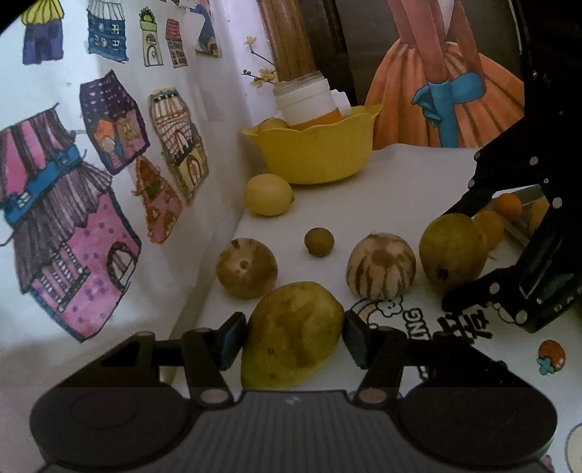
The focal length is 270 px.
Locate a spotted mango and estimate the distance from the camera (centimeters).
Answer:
(291,335), 12.5 centimeters

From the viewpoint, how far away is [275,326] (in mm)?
128

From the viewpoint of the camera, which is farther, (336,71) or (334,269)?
(336,71)

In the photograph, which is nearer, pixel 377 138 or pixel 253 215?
pixel 253 215

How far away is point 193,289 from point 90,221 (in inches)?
4.51

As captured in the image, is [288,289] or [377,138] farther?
[377,138]

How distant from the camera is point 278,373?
0.127 meters

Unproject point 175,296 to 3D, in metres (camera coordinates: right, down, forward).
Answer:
(-0.081, 0.031, 0.173)

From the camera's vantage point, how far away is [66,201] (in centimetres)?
9.5

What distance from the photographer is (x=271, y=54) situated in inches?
16.14

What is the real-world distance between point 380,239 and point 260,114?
0.384 m

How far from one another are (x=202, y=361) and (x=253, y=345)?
2.19 inches

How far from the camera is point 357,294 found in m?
0.204

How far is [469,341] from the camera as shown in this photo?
143 millimetres

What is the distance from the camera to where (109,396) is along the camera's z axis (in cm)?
4.9

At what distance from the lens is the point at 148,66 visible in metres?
0.160

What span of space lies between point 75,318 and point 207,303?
13.4 centimetres

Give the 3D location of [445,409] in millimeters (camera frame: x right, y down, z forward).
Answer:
(35, 37, 47)
